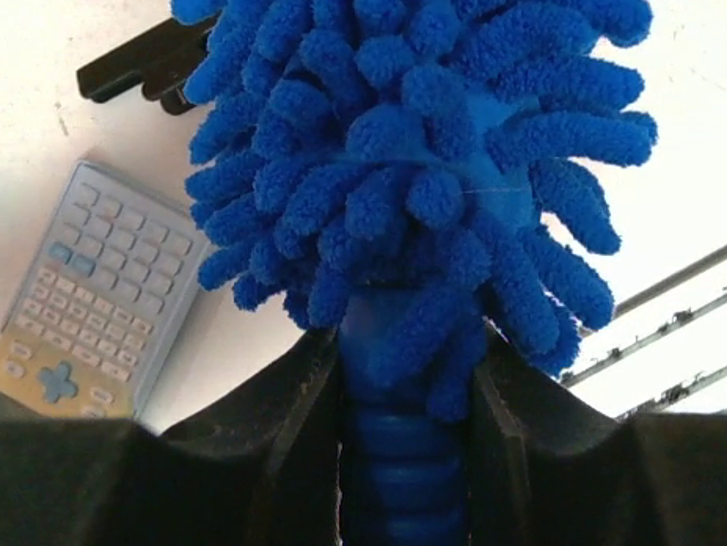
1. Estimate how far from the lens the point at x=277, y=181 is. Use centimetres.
11.1 cm
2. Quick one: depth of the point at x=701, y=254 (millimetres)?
272 mm
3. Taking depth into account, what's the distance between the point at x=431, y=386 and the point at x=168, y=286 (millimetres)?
217 mm
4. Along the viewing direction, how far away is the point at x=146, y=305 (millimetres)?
301 mm
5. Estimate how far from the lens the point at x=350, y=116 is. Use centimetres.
10.6 cm
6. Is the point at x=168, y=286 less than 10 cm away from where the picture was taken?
no
